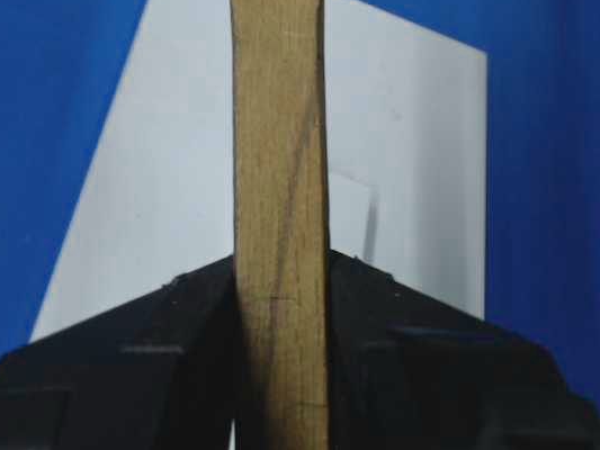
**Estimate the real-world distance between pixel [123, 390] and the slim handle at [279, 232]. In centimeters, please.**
about 4.9 centimeters

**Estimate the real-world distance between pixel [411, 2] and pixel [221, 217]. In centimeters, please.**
about 22.0 centimeters

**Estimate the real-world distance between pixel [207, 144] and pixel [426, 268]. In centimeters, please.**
about 13.3 centimeters

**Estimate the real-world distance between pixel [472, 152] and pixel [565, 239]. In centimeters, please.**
about 7.4 centimeters

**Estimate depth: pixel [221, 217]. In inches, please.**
about 14.2 inches

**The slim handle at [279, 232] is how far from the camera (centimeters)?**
about 12.3 centimeters

